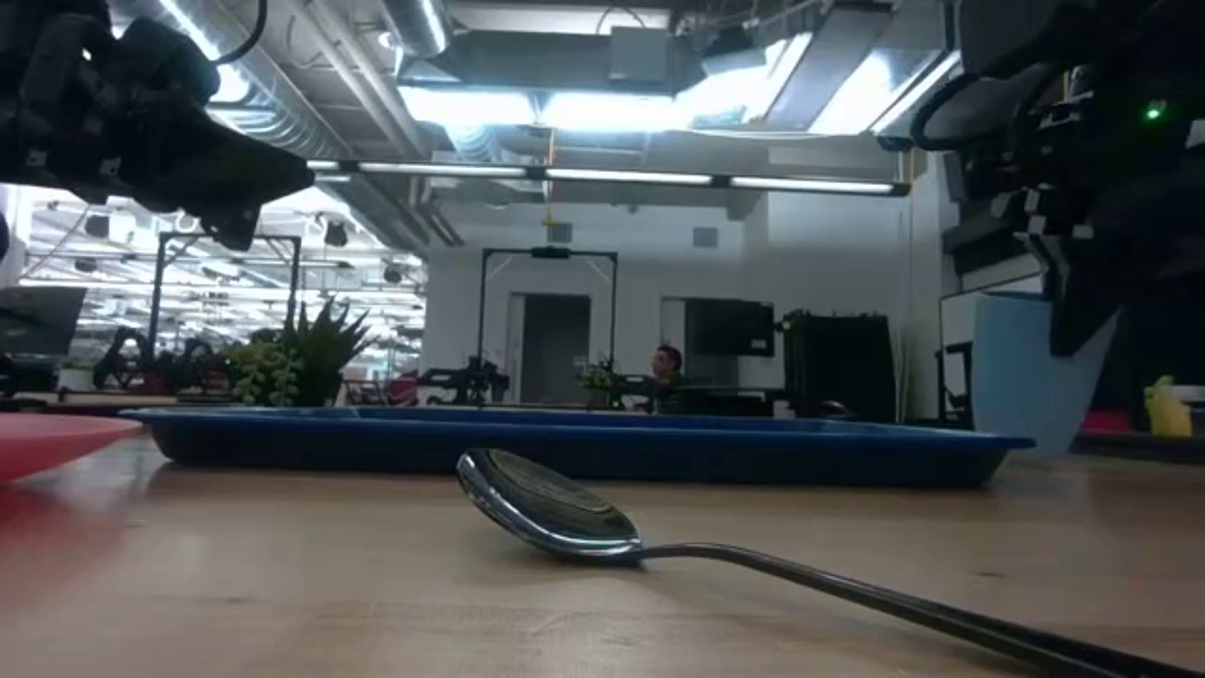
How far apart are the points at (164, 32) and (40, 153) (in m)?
0.102
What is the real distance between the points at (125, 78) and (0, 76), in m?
0.087
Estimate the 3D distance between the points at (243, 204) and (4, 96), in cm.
13.8
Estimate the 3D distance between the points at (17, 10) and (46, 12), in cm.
1.3
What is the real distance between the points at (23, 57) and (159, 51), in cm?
7.6
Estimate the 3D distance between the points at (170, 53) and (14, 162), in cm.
11.0
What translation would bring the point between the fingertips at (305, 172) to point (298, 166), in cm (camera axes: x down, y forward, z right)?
-0.1, -0.9, 0.0
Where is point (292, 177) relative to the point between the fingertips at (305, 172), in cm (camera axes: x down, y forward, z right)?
0.3, 0.3, -1.0
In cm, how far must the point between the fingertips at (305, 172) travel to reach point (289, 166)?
1.2
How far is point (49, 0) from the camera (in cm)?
37.5
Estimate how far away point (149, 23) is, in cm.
38.2
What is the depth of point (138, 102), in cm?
35.2
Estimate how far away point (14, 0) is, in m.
0.365
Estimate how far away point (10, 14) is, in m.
0.364
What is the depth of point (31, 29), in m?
0.370
